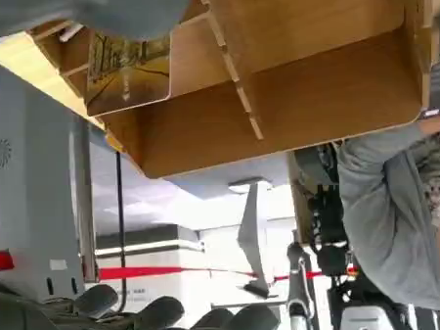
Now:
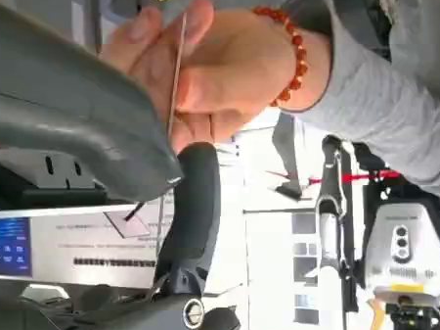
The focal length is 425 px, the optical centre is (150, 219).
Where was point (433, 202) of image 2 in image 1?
[390, 305]
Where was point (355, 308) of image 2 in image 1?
out of view
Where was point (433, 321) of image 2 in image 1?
out of view
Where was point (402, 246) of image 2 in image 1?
out of view
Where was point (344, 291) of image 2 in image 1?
out of view
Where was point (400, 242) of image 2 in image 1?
out of view
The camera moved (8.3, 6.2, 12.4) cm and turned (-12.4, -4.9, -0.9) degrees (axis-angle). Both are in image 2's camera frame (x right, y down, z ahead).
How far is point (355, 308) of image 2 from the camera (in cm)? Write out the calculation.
Same point in image 1: out of view, so can't triangulate
Depth by eye ≈ 552.8 cm
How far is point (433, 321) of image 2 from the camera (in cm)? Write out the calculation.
Same point in image 1: out of view, so can't triangulate
Depth by eye ≈ 162.5 cm
